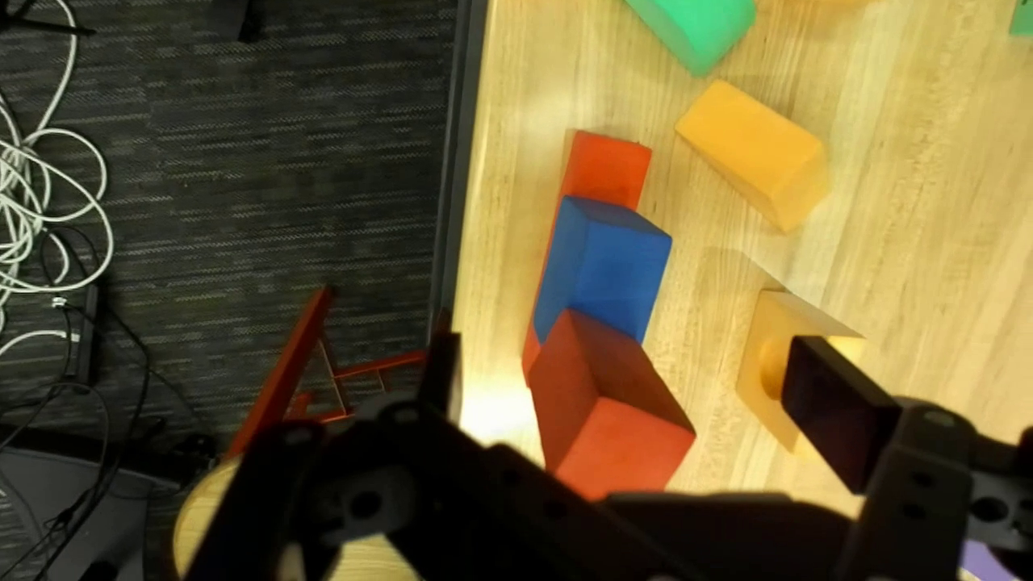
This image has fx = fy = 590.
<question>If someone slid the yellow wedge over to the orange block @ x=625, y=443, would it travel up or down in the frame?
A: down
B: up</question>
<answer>A</answer>
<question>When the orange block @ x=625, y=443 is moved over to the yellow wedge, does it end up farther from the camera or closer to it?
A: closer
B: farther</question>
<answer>B</answer>
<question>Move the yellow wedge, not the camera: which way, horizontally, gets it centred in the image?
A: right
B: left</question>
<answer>B</answer>
